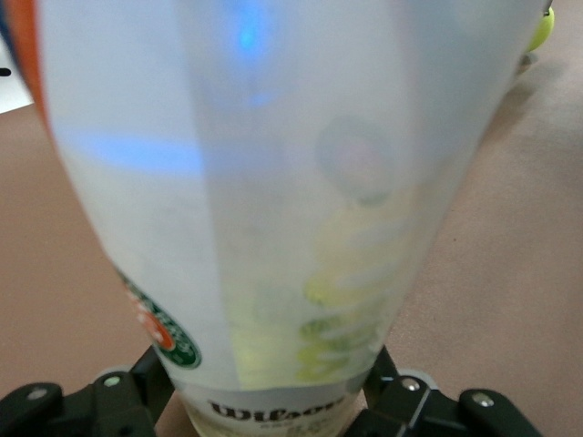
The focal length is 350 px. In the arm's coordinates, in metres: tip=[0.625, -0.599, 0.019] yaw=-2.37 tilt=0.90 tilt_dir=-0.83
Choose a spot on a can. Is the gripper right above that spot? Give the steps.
Can: pixel (273, 199)
Going straight down, the gripper lands at: (273, 372)
Error right in the image ≈ 0.004 m
Error up in the image ≈ -0.033 m, after correcting for the viewing angle (in raw pixels, the point is above the landing spot)
Image right, in the arm's axes = (cos(yaw), sin(yaw)) = (cos(-2.37), sin(-2.37)) = (-0.717, -0.697)
Image up, in the arm's axes = (-sin(yaw), cos(yaw)) = (0.697, -0.717)
Move = error right × image right + error up × image up = 0.004 × (-0.717, -0.697) + (-0.033) × (0.697, -0.717) = (-0.026, 0.021) m
Target = tip + move = (0.625, -0.599) + (-0.026, 0.021) = (0.599, -0.578) m
Length of the move = √((-0.026)² + 0.021²) = 0.033 m
Lined up (within 0.02 m)? 0.033 ≥ 0.02, so no
